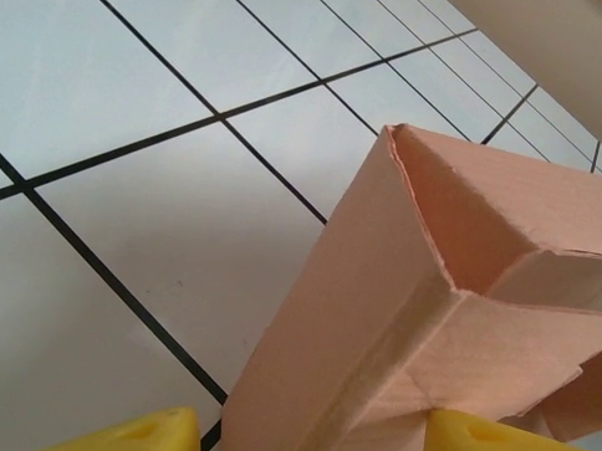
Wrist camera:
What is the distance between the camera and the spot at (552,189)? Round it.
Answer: Somewhere near 10cm.
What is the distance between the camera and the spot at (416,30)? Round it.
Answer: Somewhere near 48cm.
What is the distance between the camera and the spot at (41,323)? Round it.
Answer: Somewhere near 14cm.
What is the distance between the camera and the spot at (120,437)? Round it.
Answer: Somewhere near 8cm.
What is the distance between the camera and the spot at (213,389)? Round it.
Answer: Somewhere near 15cm.
